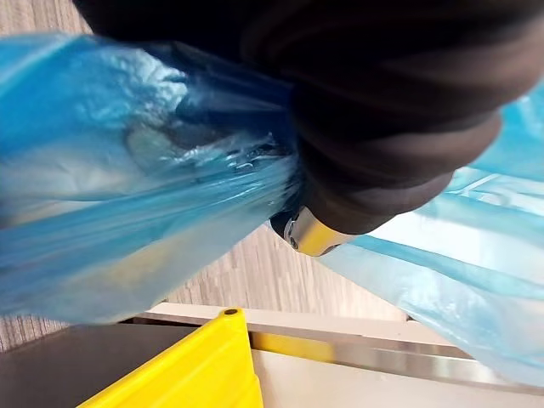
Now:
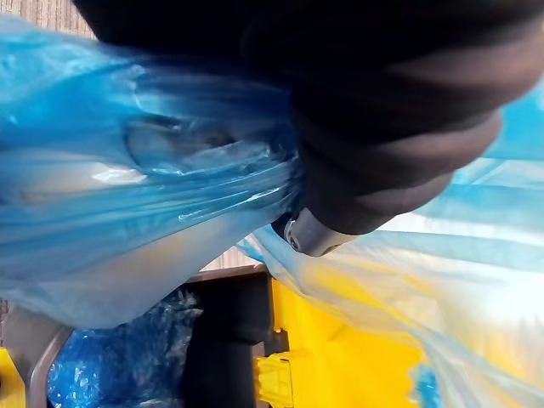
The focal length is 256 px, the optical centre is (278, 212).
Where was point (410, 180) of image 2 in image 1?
on the gripper
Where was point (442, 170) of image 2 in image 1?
on the gripper
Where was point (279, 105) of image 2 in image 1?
moved
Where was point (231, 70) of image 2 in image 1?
moved
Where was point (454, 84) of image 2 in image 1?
on the gripper
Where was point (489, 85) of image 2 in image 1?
on the gripper
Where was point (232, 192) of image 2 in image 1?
moved
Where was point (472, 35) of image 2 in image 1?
on the gripper
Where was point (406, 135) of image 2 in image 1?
on the gripper
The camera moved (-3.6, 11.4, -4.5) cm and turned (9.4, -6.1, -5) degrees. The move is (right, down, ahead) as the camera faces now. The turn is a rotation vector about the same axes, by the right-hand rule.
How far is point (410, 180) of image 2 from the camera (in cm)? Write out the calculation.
Same point in image 1: it moves with the camera, so can't triangulate
Depth ≈ 6.4 cm
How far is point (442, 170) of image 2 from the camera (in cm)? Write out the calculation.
Same point in image 1: it moves with the camera, so can't triangulate
Depth ≈ 5.8 cm
